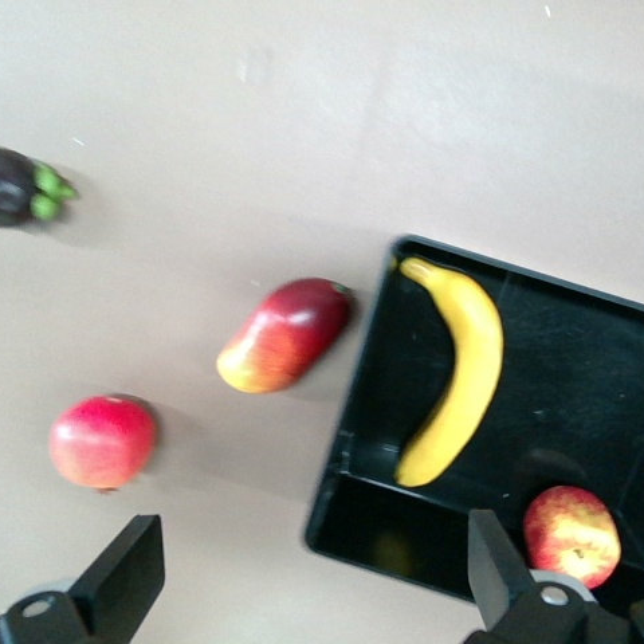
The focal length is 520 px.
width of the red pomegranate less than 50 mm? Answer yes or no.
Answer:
No
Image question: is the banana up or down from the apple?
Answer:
Up
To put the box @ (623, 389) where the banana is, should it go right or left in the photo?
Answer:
Left
